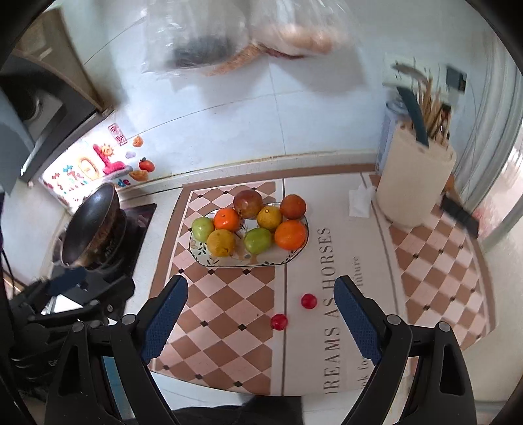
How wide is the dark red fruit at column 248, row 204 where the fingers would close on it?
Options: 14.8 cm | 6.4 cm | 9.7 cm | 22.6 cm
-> 6.4 cm
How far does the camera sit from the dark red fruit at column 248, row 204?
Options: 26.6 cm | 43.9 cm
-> 43.9 cm
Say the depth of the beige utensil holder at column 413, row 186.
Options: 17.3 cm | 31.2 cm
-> 31.2 cm
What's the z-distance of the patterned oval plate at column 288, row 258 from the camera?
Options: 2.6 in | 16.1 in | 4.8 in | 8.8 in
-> 16.1 in
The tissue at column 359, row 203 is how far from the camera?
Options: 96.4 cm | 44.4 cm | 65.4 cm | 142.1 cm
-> 44.4 cm
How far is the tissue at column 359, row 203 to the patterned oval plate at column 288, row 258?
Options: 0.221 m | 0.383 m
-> 0.221 m
